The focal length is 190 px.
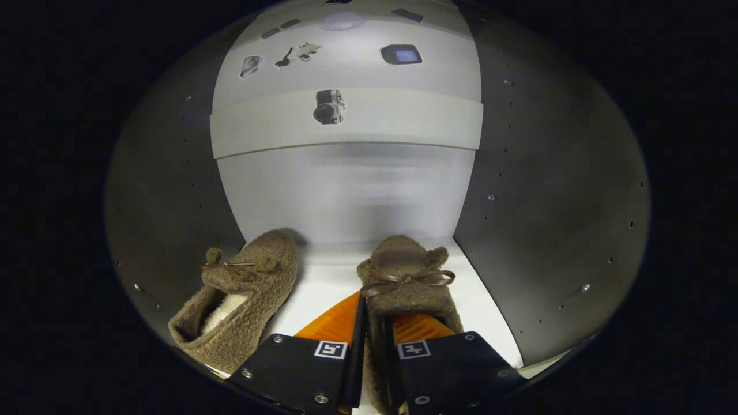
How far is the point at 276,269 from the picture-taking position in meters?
0.16

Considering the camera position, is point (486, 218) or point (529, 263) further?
point (486, 218)

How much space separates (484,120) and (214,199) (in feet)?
1.24

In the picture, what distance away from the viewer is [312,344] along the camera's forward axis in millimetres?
63

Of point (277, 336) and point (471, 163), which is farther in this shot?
point (471, 163)

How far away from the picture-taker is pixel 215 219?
7.54 inches

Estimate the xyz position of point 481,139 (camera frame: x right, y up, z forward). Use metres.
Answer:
(0.142, 0.113, 0.200)

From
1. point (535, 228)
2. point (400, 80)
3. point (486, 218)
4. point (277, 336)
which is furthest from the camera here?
point (486, 218)

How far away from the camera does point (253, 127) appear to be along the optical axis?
0.18m

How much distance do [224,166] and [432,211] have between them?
31.2 cm

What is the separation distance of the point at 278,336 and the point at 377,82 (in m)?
0.27

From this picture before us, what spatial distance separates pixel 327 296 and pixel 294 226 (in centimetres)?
12.5

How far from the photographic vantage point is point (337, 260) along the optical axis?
258 millimetres

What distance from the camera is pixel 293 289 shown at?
209 mm

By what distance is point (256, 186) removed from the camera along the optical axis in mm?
219

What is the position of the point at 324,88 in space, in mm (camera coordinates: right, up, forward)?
(-56, 167, 165)

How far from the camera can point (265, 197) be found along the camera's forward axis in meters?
0.23
